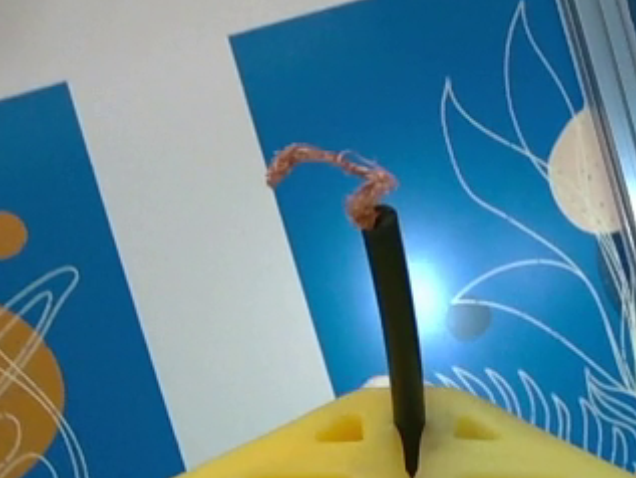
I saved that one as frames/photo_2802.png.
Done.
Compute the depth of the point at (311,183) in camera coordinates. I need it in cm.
Approximately 60.6 cm
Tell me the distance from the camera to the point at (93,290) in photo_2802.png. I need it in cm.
Approximately 61.7 cm
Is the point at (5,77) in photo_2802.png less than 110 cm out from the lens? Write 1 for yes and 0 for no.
1
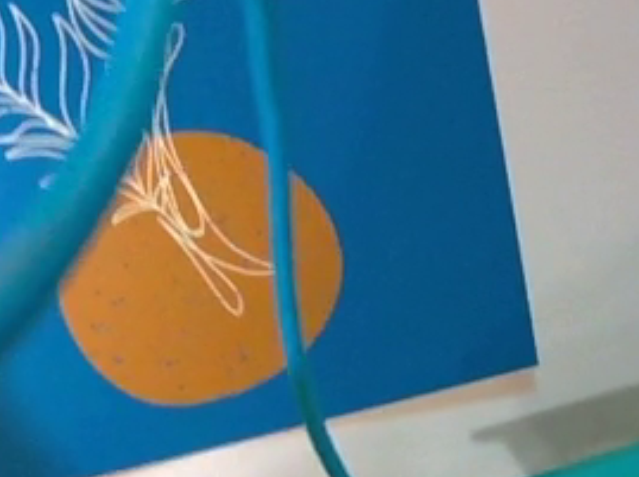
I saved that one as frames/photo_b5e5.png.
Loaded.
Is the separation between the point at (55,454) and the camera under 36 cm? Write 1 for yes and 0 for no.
0
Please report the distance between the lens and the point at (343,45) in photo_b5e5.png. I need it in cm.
Approximately 52.1 cm
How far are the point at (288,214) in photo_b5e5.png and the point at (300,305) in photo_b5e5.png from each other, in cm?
Approximately 5.5 cm
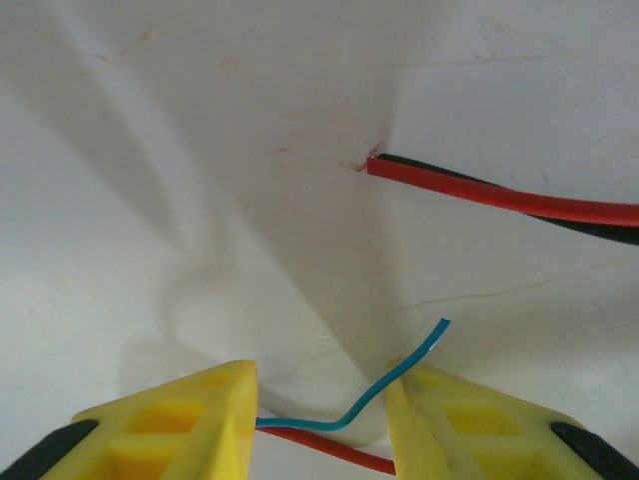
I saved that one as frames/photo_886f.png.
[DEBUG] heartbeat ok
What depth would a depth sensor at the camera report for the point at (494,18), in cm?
Approximately 6.6 cm
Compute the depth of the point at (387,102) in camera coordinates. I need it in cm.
Approximately 7.6 cm
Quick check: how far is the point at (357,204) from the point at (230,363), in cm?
Approximately 4.5 cm
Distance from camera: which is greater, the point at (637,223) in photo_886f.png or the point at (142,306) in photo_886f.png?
The point at (142,306) in photo_886f.png
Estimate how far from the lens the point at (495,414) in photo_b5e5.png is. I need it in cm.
Approximately 58.6 cm
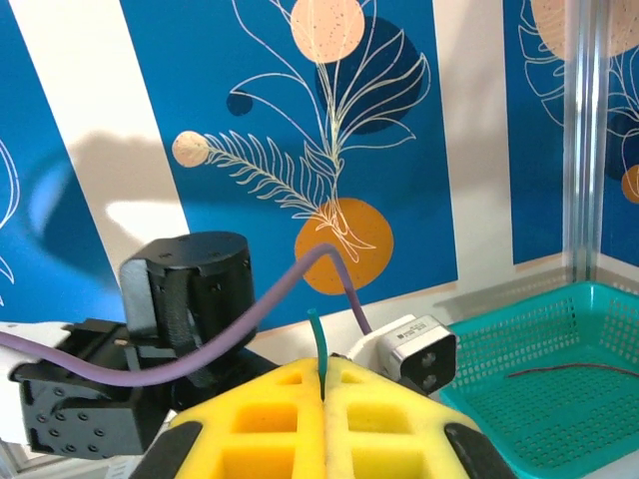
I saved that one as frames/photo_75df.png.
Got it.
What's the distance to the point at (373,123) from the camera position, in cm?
Approximately 58.4 cm
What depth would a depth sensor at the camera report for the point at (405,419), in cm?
Approximately 6.9 cm
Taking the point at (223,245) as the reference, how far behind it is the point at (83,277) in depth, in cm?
Approximately 34.8 cm
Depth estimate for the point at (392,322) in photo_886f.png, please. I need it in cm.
Approximately 8.8 cm
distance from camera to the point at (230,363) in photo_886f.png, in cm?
Approximately 8.8 cm
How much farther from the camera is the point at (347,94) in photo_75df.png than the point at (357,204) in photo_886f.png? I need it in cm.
48.4 cm
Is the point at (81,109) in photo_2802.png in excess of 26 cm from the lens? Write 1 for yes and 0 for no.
1
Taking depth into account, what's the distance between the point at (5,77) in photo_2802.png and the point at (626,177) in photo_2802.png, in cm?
Approximately 47.1 cm
